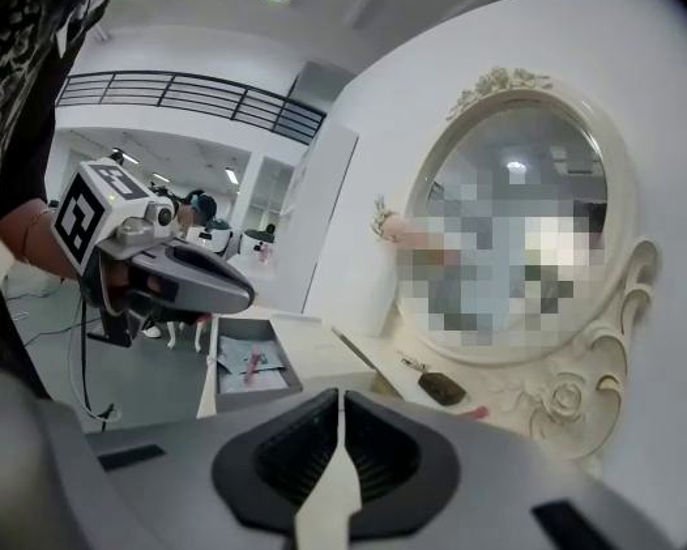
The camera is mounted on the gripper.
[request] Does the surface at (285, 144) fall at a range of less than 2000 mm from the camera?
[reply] Nope
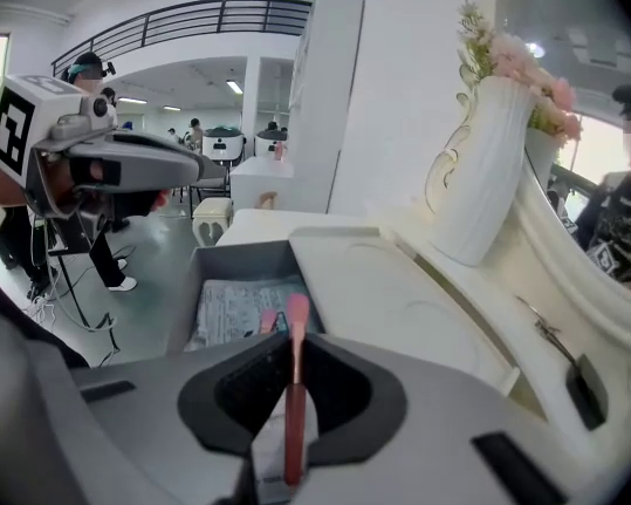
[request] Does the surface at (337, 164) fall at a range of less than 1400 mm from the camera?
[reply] Yep
